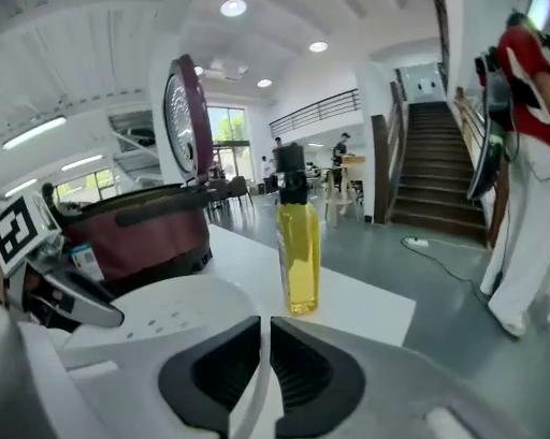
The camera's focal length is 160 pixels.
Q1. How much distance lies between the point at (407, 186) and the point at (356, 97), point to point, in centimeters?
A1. 439.4 centimeters

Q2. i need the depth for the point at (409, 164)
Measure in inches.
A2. 87.6 inches

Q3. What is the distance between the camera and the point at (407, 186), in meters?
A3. 1.977 meters

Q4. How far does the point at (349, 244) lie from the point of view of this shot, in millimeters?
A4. 1577 millimeters

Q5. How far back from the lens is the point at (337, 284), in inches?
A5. 10.0 inches

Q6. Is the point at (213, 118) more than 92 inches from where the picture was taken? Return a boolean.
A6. true

